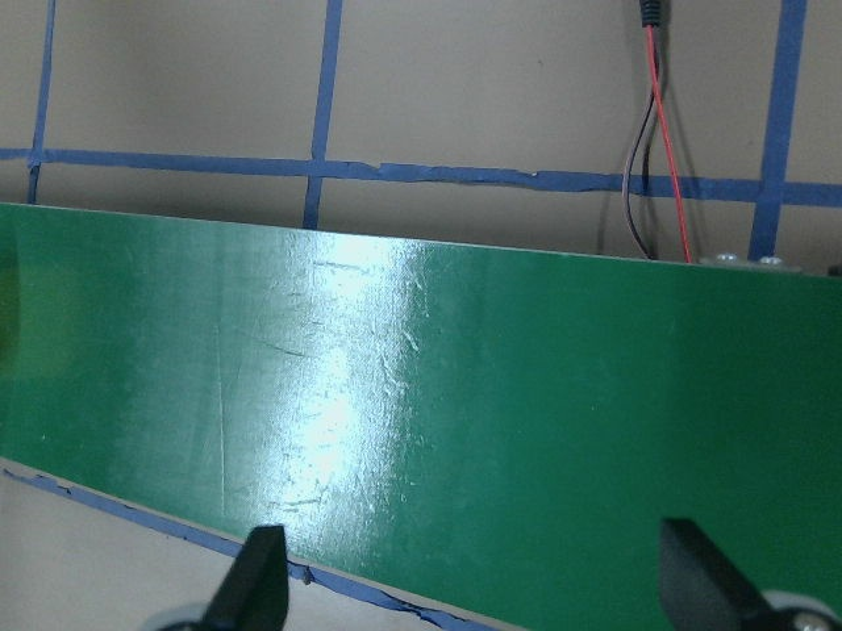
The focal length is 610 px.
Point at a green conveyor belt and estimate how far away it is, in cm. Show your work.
Location: (471, 427)
Opposite edges: (404, 588), (436, 244)
Apparent size = √((436 − 404)² + (588 − 244)²) = 345 px
Actual size ≈ 14.7 cm
Depth = focal length × actual size / apparent size = 610 × 14.7 / 345 = 26.0 cm
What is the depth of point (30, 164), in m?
0.450
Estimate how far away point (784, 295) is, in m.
0.209
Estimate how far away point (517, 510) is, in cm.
24.4
